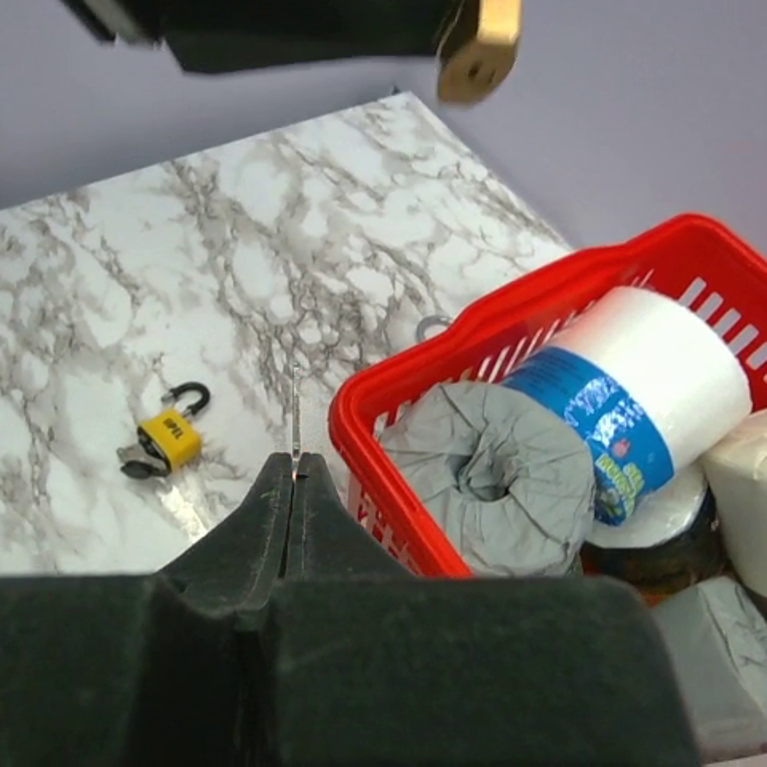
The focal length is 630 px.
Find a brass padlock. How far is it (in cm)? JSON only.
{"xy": [168, 438], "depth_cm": 52.1}
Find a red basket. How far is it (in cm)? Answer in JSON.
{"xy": [687, 259], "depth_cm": 43.2}
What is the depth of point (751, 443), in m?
0.367
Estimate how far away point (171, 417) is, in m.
0.535
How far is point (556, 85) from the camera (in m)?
0.683
